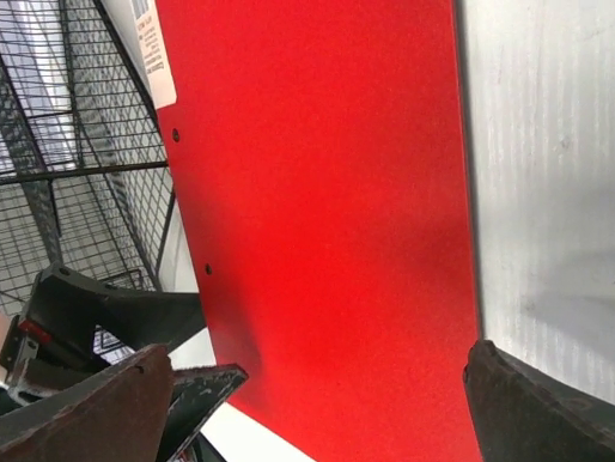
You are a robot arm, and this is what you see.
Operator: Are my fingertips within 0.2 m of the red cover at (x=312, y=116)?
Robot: yes
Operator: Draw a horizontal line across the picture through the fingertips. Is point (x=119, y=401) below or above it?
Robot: below
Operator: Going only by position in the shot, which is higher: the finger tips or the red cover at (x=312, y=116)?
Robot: the red cover at (x=312, y=116)
